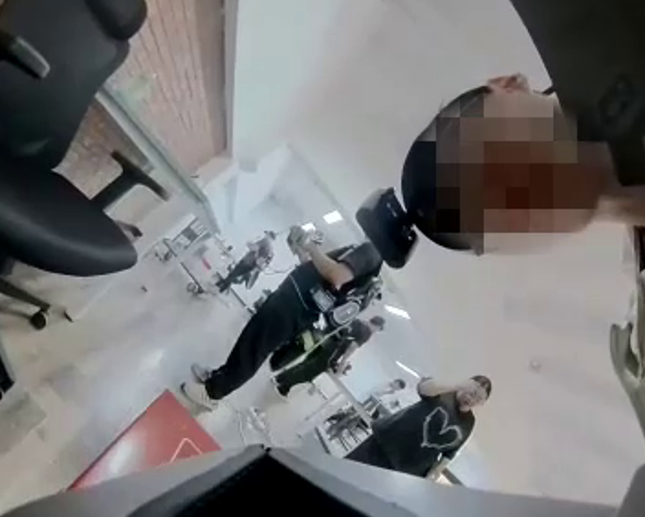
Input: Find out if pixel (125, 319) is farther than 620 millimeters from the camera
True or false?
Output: True
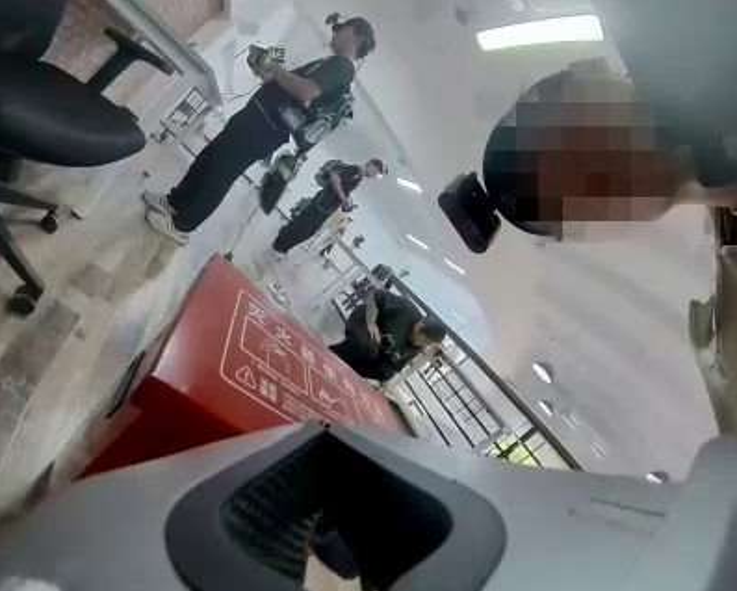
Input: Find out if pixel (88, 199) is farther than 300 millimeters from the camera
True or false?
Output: True
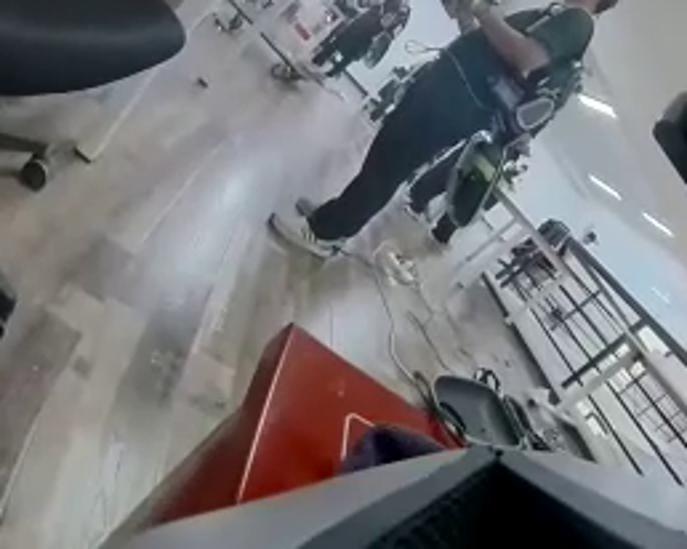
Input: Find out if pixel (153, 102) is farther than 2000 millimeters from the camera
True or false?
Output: False
